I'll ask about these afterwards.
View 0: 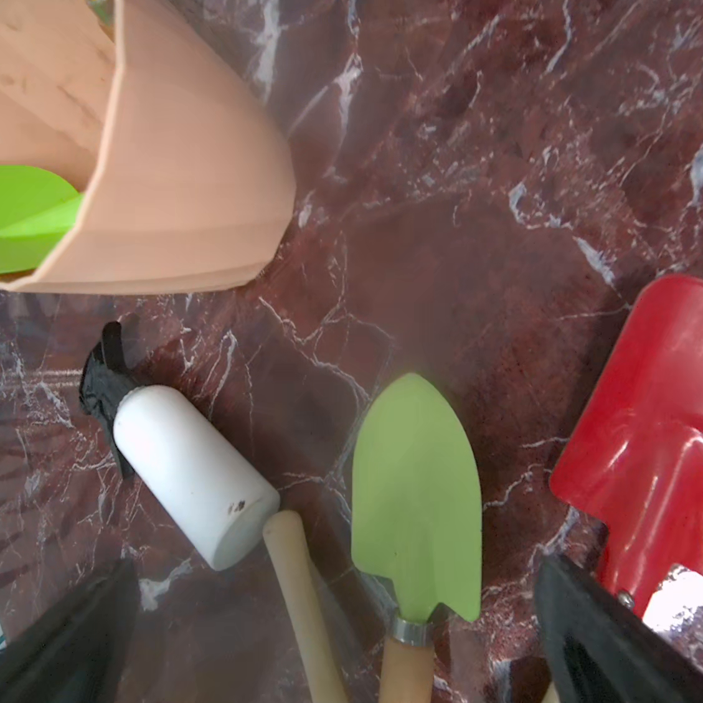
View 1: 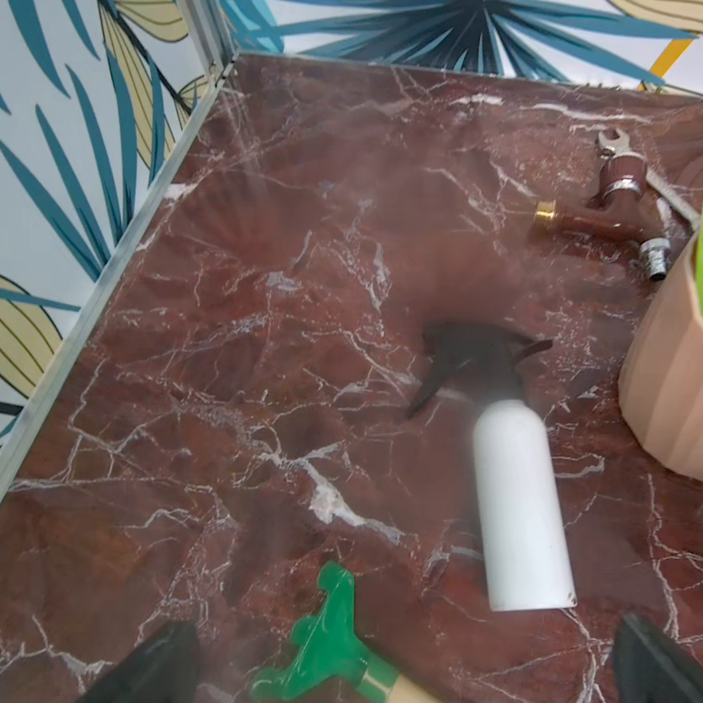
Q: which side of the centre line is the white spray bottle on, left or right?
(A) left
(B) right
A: B
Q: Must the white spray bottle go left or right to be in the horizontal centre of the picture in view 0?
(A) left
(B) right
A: B
